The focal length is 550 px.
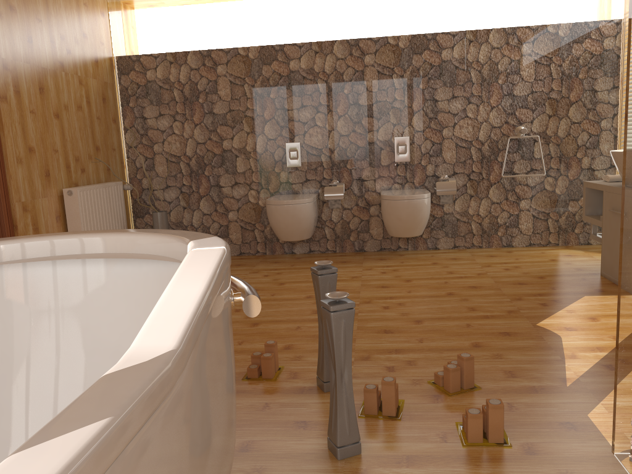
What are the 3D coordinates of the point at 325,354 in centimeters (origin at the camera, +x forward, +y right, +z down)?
(200, 3, 43)

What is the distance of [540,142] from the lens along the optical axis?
164 inches

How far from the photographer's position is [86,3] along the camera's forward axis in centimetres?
412

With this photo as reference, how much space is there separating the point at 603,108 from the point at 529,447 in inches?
135

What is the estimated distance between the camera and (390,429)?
1.72 metres

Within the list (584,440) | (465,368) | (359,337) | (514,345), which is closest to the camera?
(584,440)

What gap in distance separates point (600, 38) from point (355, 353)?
3285 millimetres

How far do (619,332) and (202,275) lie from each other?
3.70 feet

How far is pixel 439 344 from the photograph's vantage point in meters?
2.42

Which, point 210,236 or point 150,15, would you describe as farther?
point 150,15

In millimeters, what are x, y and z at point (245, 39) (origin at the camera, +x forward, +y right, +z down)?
(4375, -565, -1576)

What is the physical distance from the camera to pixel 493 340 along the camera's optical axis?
96.0 inches

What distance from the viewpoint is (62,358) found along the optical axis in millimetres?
1462

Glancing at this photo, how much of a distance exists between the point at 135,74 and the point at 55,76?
905 millimetres

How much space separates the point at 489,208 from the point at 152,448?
13.3ft

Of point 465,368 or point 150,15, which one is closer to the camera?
point 465,368

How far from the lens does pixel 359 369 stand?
7.22 feet

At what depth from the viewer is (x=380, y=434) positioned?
67.0 inches

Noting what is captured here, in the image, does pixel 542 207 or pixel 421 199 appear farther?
pixel 542 207

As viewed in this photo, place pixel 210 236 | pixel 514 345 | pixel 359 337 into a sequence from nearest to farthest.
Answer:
pixel 210 236, pixel 514 345, pixel 359 337

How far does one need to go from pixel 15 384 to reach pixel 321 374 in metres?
1.01

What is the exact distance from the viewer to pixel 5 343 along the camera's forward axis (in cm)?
142

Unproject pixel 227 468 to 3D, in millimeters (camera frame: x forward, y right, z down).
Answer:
(1127, -182, 476)
